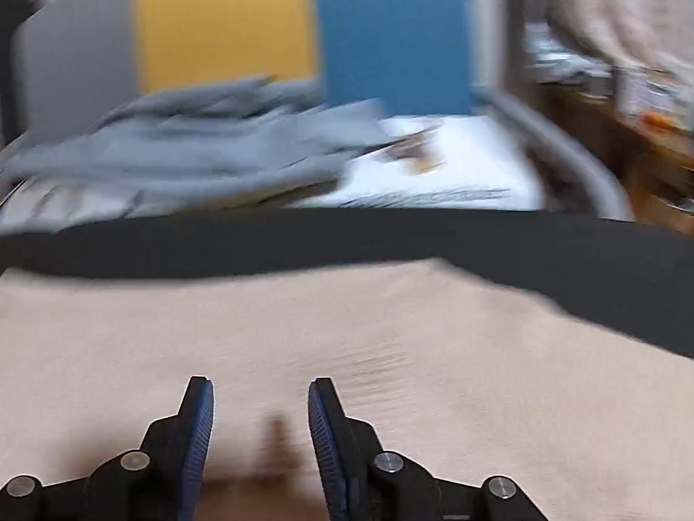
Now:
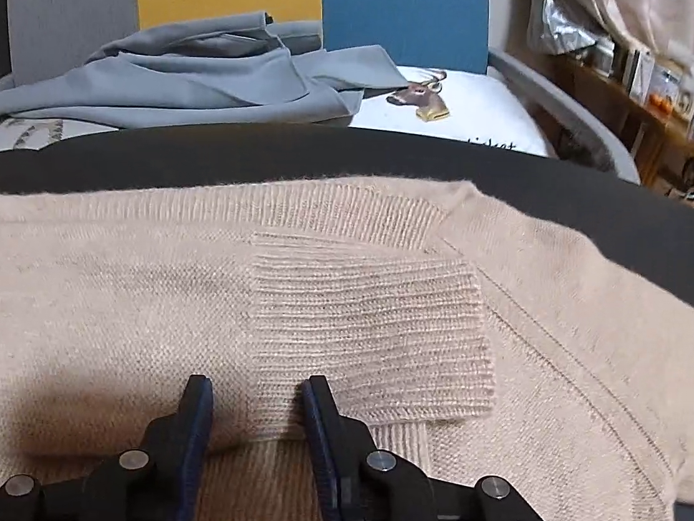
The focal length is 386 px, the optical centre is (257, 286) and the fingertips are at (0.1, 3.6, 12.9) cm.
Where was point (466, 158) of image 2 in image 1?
[445, 226]
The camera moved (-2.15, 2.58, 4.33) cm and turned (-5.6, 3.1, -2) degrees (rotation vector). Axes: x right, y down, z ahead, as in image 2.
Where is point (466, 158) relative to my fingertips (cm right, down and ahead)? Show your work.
In image 1: (445, 226)
Lens distortion: too large to triangulate
Depth ≈ 25.4 cm
Right of the camera ≈ 16.1 cm
Down from the camera ≈ -9.9 cm
From the fingertips = (right, down, depth) - fingertips = (16.1, -9.9, 25.4) - (0.1, 3.6, 12.9) = (16.0, -13.5, 12.5) cm
Is that point where the fingertips would close? no
